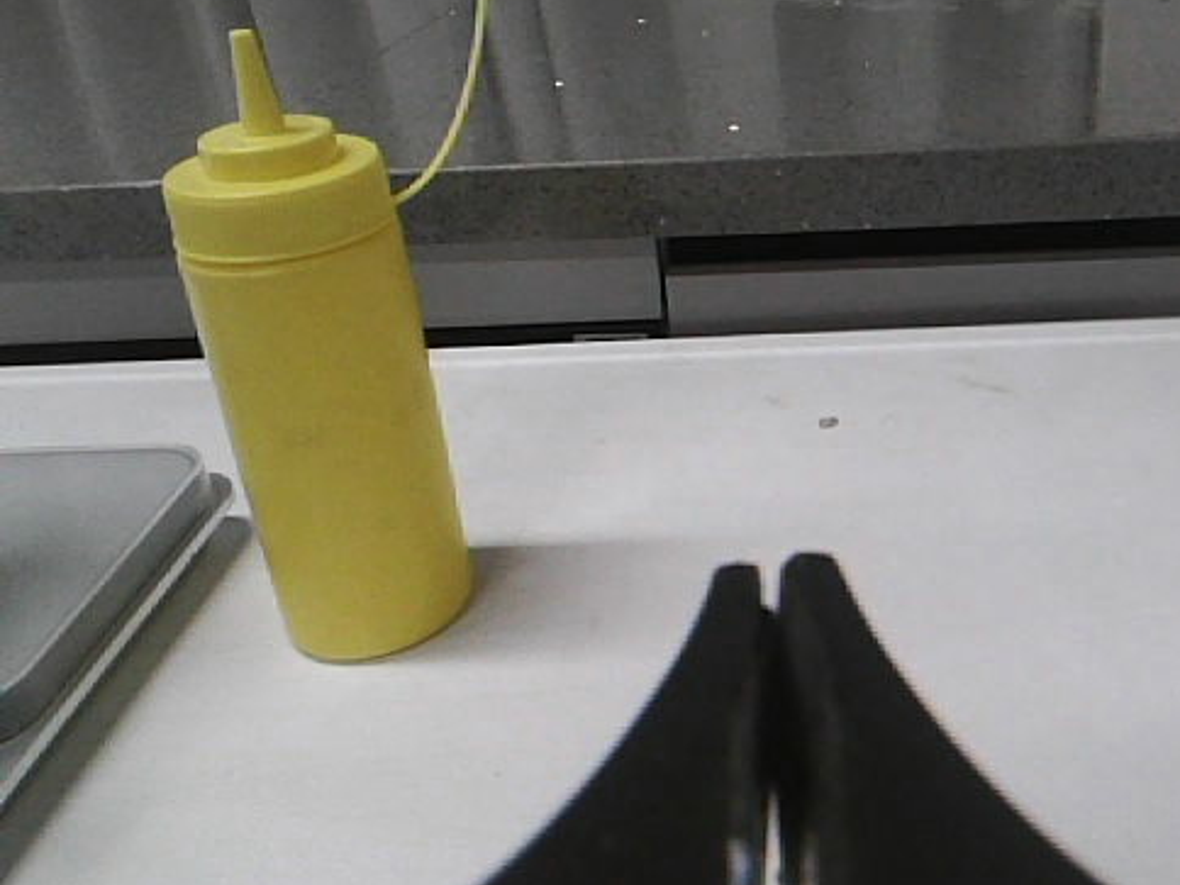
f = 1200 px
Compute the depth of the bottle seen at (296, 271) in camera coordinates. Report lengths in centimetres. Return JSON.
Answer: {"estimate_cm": 33.7}
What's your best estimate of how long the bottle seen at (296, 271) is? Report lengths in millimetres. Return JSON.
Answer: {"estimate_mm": 200}
